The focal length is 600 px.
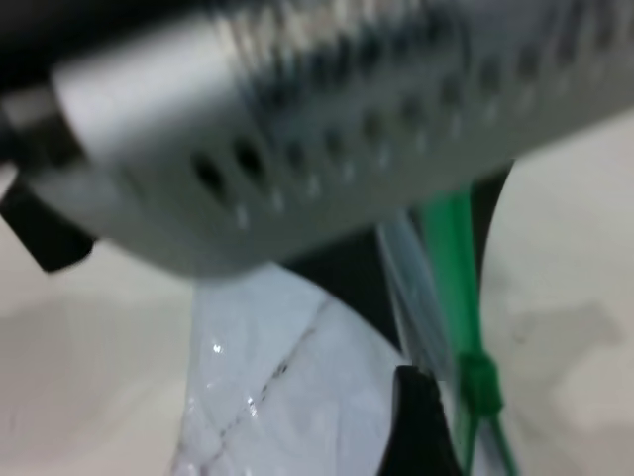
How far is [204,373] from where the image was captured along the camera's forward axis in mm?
352

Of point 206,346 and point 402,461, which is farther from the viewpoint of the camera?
point 206,346

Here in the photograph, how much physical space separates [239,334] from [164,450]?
0.075 m

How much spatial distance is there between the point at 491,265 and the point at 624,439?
10.4 cm

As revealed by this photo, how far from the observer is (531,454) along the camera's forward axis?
0.273 meters

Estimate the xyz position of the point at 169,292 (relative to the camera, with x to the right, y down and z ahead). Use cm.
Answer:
(-9.1, 3.1, 38.8)

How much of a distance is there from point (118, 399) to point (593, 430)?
0.840ft

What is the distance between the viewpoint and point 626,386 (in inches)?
10.88

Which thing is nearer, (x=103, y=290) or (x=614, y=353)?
(x=614, y=353)

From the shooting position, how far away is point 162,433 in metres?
0.339

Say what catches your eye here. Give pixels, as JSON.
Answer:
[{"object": "small green slider", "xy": [479, 382]}]

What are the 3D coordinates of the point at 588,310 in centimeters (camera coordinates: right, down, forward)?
(13.6, 3.3, 29.9)

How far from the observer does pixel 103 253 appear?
42.4 centimetres

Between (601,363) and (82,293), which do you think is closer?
(601,363)

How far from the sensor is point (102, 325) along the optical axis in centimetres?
39.1

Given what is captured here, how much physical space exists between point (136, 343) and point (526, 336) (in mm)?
229

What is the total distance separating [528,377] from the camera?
11.47 inches

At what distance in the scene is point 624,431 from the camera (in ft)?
0.876
